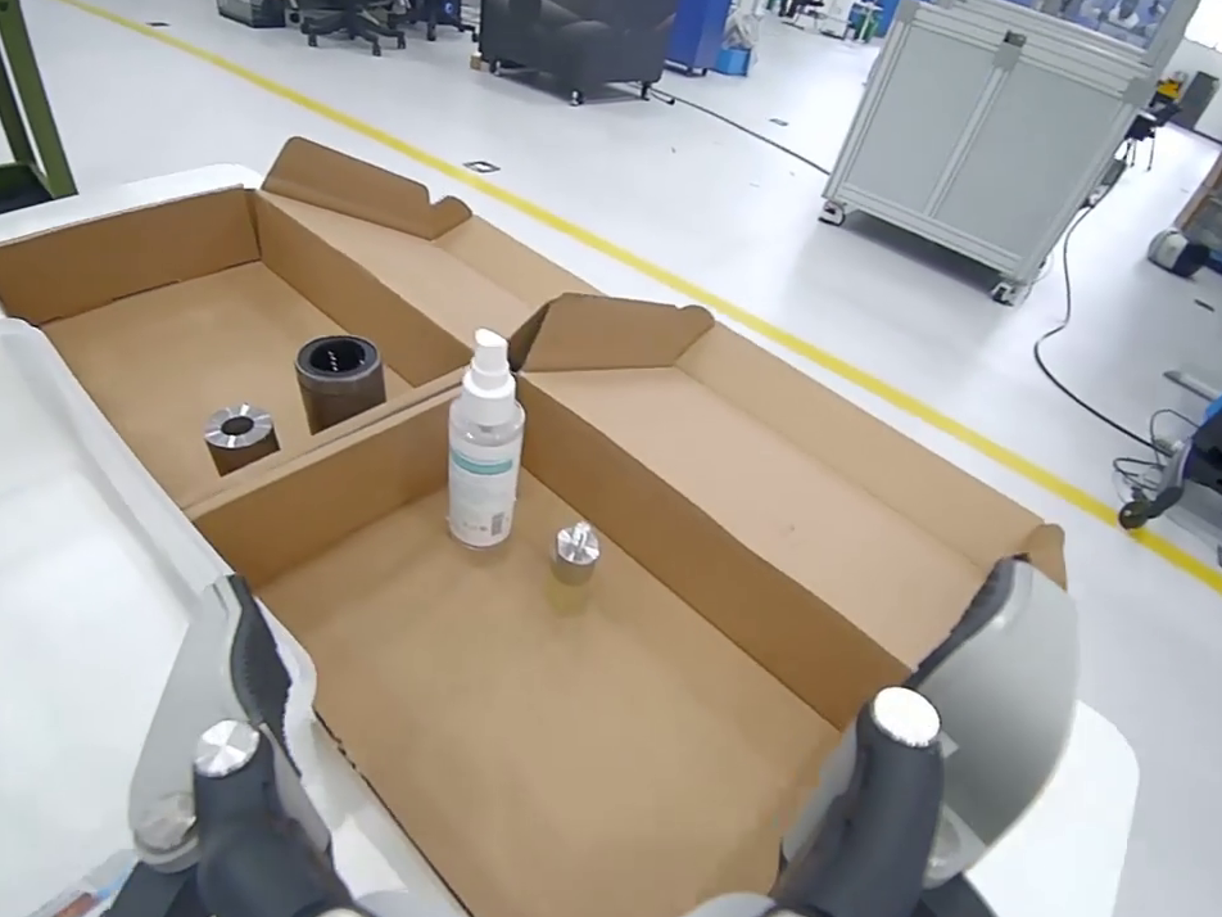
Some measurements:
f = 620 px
Operator: Judging by the image, how wide do you think the small white bottle is?
Robot: Roughly 1.5 inches
Operator: How far away does the small white bottle sit from the point where this was shot?
Robot: Roughly 12.2 inches
